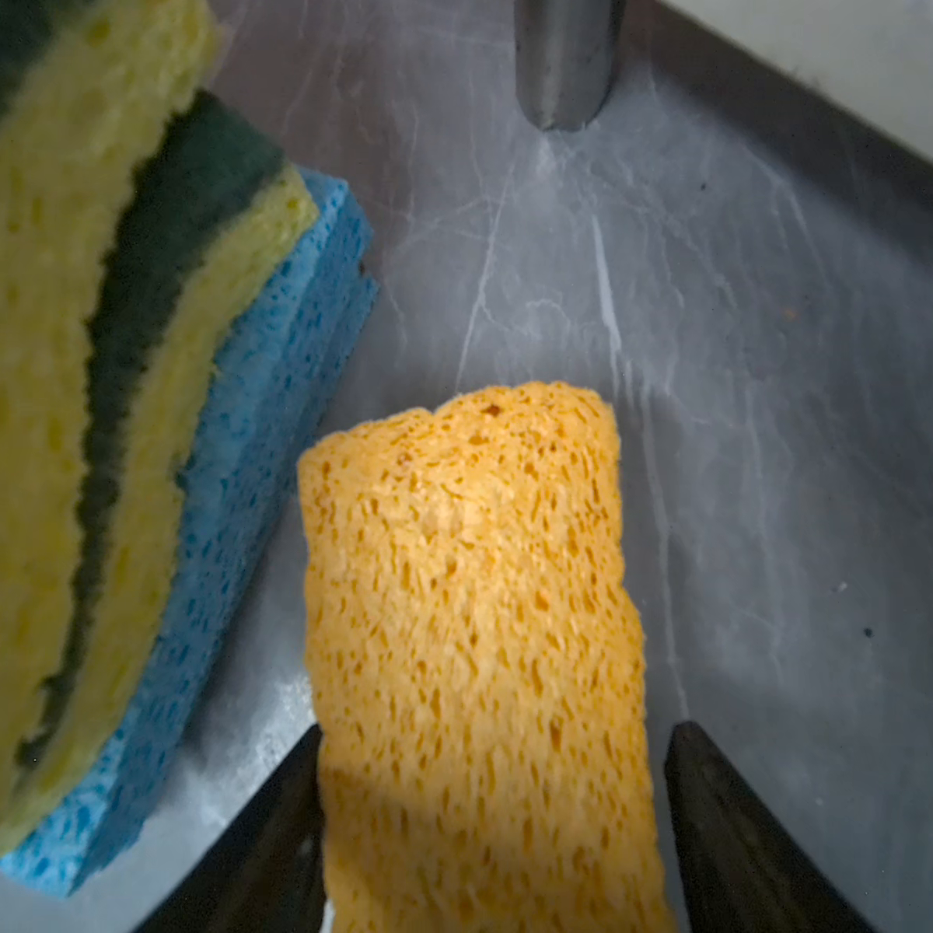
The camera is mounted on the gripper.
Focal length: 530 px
Which horizontal direction in the frame should the gripper slide to get away from the light blue sponge at (x=289, y=344)?
right
If the yellow sponge at (x=476, y=636) were slid to the light blue sponge at (x=289, y=344), which way would it move in the image, down or up?
up
Does pushing the gripper 6 cm ahead make its fingertips overshoot the light blue sponge at (x=289, y=344)?
yes
The light blue sponge at (x=289, y=344) is fixed in place; which horizontal direction should the yellow sponge at (x=476, y=636) be shifted to reach it?
left
